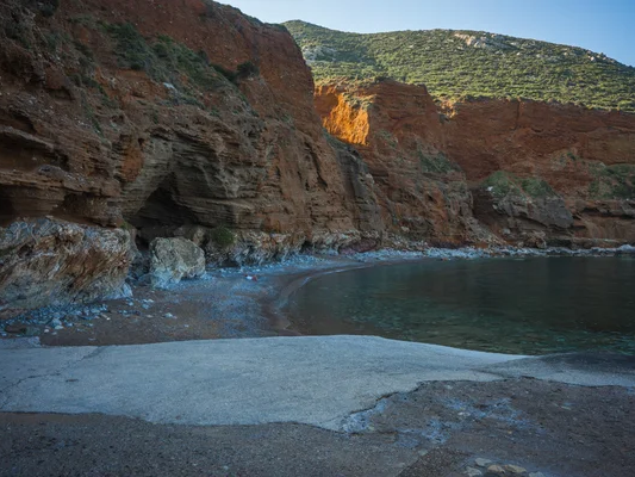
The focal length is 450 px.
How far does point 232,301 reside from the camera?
15.0 meters

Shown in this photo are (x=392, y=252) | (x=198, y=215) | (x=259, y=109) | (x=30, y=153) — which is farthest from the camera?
(x=392, y=252)

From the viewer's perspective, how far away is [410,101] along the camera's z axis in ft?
174

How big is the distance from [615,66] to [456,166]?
46223mm

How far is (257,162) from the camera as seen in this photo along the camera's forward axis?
23.9 m

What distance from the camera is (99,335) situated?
28.9 ft

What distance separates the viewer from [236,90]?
25.4m

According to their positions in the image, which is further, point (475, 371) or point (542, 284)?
point (542, 284)

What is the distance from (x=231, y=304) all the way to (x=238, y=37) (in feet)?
79.7

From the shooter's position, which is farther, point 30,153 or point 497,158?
point 497,158

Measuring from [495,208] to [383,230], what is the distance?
59.3ft

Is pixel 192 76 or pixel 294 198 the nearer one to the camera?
pixel 192 76

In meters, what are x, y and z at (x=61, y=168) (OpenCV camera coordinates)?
(-6.30, -1.71, 10.75)

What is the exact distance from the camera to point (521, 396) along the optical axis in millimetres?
5394

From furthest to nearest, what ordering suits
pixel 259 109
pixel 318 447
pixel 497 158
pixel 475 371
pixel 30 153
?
pixel 497 158, pixel 259 109, pixel 30 153, pixel 475 371, pixel 318 447

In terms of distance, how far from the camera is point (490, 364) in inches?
295

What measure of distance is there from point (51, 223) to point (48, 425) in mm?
7293

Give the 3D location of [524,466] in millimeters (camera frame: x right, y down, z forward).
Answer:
(1626, 1792, 3555)

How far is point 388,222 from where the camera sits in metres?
43.6

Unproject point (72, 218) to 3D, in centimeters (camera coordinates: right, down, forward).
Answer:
(-630, -50, 1122)

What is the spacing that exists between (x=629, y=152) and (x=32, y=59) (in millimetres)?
65870

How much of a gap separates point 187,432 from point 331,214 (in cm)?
3114

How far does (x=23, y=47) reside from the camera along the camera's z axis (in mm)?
9782
